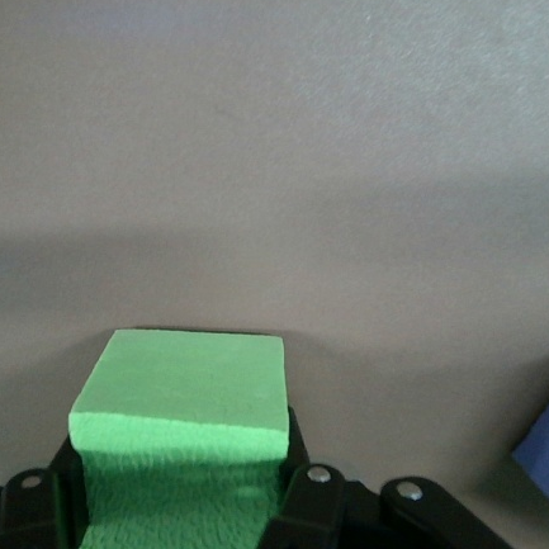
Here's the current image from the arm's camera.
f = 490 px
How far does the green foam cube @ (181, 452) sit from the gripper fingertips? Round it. From the end effector fingertips to the green foam cube @ (181, 452) it is 0.04 metres.
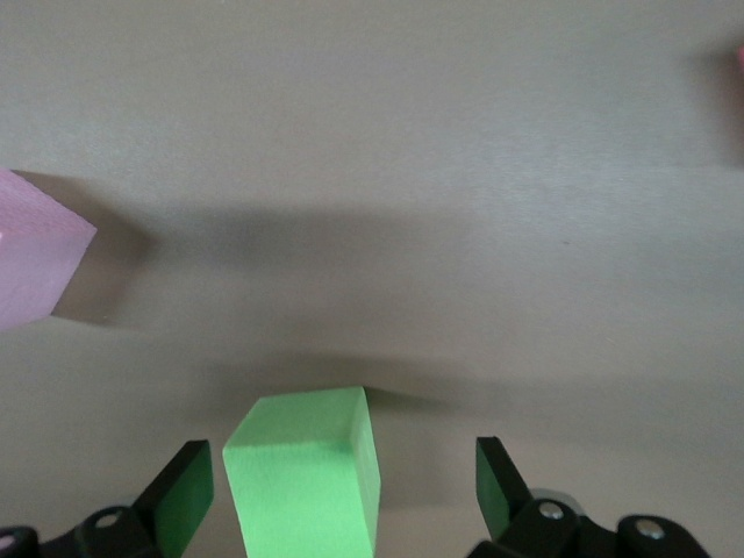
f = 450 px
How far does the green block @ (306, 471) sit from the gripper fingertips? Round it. From the end effector fingertips to the green block @ (306, 471) it is 0.02 metres.
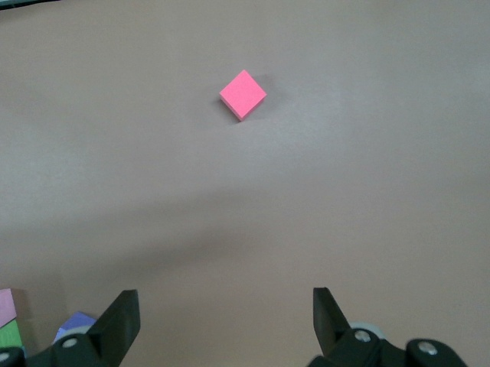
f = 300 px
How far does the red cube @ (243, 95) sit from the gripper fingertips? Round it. From the end effector fingertips to the red cube @ (243, 95) it is 0.39 metres.
